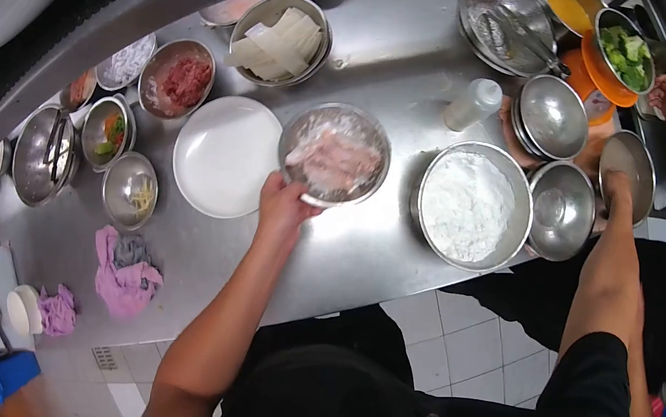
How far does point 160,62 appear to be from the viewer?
0.58 m

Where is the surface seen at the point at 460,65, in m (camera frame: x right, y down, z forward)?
(0.260, -0.295, 0.595)

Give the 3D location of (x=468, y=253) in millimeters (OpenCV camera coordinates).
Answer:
(230, 75, 524)

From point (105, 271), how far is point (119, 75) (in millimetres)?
445

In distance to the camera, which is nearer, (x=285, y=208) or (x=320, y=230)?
(x=285, y=208)

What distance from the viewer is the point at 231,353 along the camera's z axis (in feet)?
1.21

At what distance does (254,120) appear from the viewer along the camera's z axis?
58.3 cm

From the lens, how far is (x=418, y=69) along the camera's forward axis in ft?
1.96

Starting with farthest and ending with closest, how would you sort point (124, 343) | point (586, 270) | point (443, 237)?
point (124, 343) > point (443, 237) > point (586, 270)

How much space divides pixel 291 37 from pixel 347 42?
131 mm

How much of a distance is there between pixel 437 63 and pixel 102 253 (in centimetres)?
82.8

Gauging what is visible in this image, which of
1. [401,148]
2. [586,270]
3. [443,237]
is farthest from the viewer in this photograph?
[401,148]

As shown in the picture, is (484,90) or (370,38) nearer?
(484,90)

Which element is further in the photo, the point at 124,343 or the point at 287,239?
the point at 124,343

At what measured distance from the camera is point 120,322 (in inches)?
25.85

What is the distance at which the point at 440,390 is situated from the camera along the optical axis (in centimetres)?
154.6

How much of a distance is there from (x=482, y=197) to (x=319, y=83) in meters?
0.39

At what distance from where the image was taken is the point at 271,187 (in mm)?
491

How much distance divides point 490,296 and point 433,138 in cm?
88.1

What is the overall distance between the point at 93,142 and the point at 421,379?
1.74 m

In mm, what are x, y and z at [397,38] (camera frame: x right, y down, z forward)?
(126, -338, 583)

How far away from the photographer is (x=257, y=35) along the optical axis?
1.717ft

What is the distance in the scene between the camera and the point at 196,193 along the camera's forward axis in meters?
0.60
